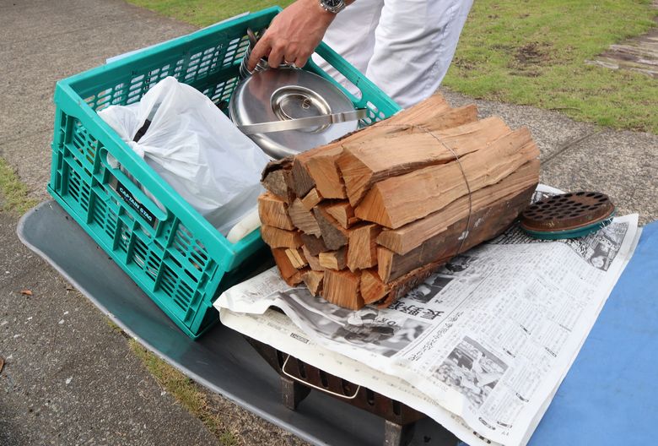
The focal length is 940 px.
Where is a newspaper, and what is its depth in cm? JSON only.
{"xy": [458, 329], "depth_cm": 114.5}
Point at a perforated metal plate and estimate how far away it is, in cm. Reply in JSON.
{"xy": [568, 214], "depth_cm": 139.8}
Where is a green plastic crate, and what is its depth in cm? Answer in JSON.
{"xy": [126, 209], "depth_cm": 128.4}
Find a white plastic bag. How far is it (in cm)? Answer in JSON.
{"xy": [193, 149], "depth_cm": 128.4}
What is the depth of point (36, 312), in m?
1.626
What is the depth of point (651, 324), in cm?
125.4
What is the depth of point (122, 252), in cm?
134.9
